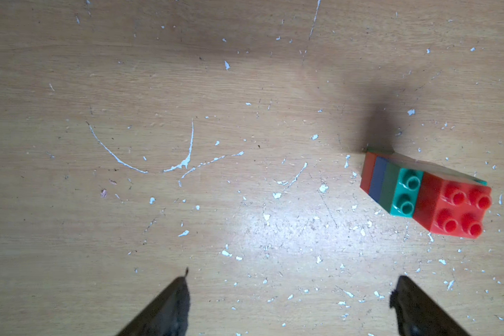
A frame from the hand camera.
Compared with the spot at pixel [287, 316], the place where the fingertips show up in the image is higher.
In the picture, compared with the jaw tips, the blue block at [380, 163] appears higher.
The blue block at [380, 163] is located 12.3 centimetres from the end effector's fingertips.
